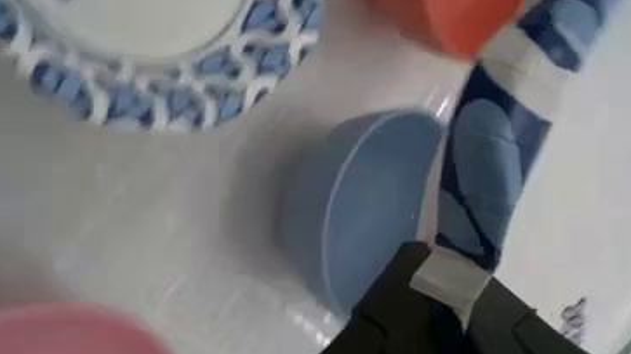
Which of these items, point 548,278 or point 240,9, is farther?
point 240,9

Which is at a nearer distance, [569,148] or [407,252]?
[407,252]

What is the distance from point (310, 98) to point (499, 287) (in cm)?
31.3

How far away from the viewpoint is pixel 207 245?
344mm

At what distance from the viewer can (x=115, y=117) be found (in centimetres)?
22.6

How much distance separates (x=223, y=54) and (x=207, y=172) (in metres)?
0.080

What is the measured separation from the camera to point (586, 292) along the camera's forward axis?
0.542 feet

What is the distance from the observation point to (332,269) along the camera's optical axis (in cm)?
39.9

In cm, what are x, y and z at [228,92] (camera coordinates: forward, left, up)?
(27.4, 4.1, 4.0)

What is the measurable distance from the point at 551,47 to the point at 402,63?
1.245 ft

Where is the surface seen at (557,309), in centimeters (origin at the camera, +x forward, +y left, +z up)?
(16.0, -7.1, -3.9)

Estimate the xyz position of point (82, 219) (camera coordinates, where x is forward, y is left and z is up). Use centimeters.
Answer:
(28.7, 11.5, -2.1)

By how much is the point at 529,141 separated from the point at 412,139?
1.020 ft

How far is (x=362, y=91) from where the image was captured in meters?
0.423

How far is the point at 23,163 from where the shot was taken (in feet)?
0.866

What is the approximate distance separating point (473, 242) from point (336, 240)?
0.322 meters

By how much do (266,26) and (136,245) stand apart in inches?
5.34

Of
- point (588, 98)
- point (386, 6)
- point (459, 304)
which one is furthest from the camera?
point (386, 6)

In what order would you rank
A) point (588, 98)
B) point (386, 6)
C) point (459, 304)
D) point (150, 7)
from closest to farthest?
point (459, 304) < point (588, 98) < point (150, 7) < point (386, 6)

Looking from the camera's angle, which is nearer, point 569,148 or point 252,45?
point 569,148

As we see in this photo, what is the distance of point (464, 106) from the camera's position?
0.083 m

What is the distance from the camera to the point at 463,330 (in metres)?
0.071

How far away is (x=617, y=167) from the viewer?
0.159 metres
